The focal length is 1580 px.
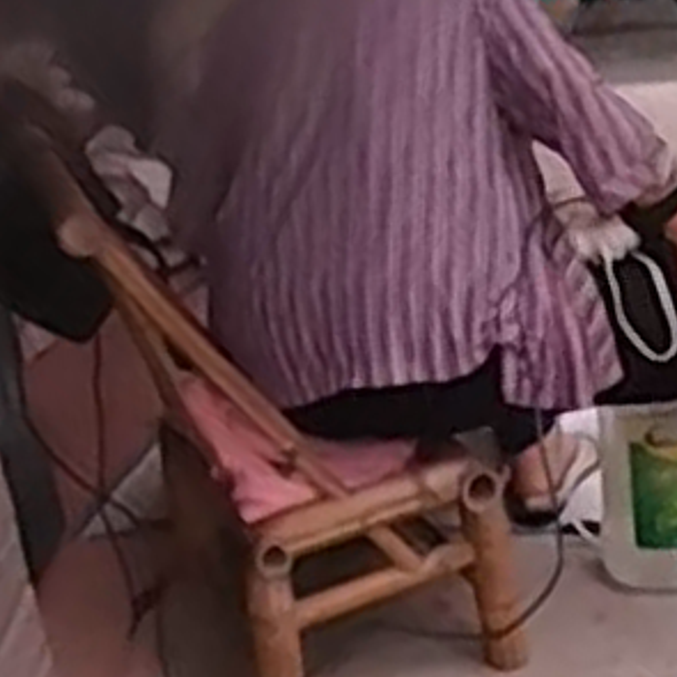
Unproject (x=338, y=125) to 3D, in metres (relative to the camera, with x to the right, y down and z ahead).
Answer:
(0.000, -0.225, 1.656)

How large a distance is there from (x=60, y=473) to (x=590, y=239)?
0.877 metres

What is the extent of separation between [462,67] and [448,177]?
0.128m

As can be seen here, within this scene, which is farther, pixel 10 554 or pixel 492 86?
pixel 492 86

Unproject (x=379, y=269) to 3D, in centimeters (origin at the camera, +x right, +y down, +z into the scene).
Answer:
(4.2, -7.0, 158.7)

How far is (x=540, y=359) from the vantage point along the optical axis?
1.585m

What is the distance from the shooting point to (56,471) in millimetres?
2152

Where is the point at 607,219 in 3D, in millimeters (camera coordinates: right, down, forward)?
(278, -124, 1620)

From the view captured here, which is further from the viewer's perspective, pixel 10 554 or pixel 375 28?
pixel 375 28

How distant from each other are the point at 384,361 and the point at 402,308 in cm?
5.6

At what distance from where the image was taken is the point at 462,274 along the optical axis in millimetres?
1575

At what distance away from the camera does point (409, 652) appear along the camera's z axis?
5.772 feet

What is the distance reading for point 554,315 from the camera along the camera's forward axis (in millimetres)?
1581

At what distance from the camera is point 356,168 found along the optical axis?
1636 mm

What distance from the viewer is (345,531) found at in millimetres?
1582

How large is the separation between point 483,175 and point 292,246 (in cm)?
21.2

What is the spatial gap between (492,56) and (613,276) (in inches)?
10.58

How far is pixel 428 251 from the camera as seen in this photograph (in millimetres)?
1586

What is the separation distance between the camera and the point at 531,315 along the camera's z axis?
1575 millimetres

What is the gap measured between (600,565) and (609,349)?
15.12 inches
